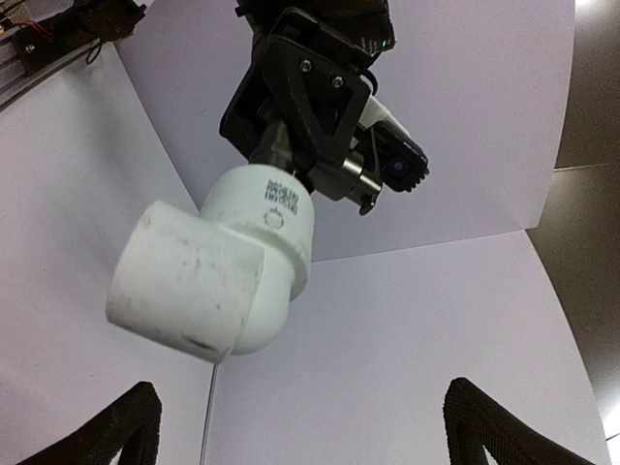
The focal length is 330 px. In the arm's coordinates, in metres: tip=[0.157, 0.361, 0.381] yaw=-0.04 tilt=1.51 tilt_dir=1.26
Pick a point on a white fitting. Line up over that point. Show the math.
White fitting: pixel (205, 286)
Going straight down, the gripper lands: left of the image
Error right in the image ≈ -0.049 m (measured parallel to the ground, though from here the point appears right of the landing spot)
Error up in the image ≈ 0.010 m
Image right, in the arm's axes = (cos(yaw), sin(yaw)) = (cos(-0.04), sin(-0.04)) = (0.999, -0.040)
Image up, in the arm's axes = (-sin(yaw), cos(yaw)) = (0.040, 0.999)
Move = error right × image right + error up × image up = -0.049 × (0.999, -0.040) + 0.010 × (0.040, 0.999) = (-0.049, 0.012) m
New position = tip + move = (0.157, 0.361) + (-0.049, 0.012) = (0.108, 0.373) m
Length of the move = √((-0.049)² + 0.012²) = 0.050 m
Lined up before moving (within 0.02 m)? 0.050 ≥ 0.02, so no
